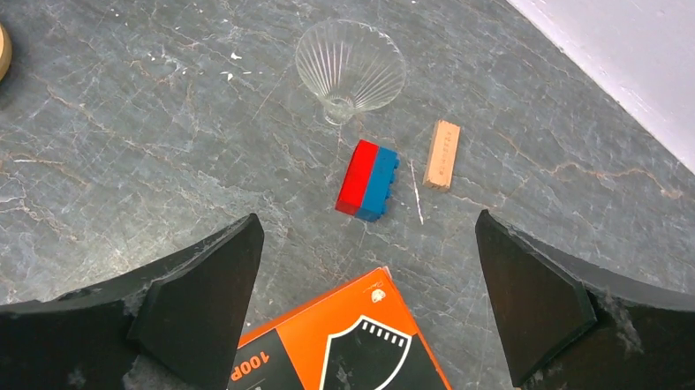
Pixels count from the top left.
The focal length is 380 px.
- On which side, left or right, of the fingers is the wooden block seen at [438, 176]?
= right
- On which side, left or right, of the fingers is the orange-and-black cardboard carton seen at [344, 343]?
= left
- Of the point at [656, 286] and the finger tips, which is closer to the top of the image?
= the finger tips
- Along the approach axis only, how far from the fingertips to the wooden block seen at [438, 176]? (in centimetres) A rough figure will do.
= 16
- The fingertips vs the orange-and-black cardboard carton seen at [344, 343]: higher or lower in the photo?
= higher
